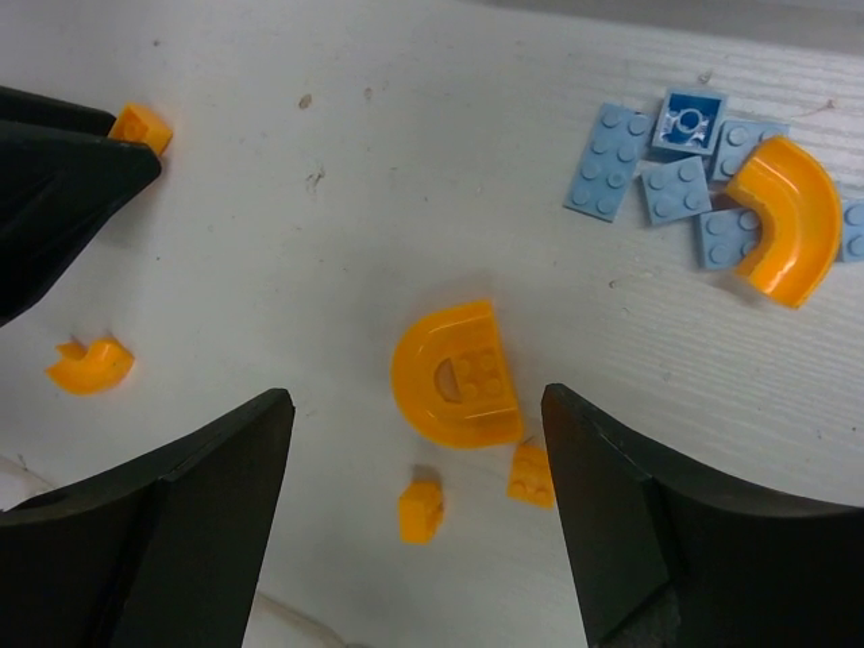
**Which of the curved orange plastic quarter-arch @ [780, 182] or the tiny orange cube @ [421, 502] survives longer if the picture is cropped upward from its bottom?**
The curved orange plastic quarter-arch.

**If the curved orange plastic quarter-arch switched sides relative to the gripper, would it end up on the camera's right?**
No.

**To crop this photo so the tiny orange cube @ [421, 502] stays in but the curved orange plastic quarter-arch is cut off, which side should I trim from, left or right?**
Right.

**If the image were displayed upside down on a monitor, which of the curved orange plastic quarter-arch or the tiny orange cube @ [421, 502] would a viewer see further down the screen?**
The curved orange plastic quarter-arch.

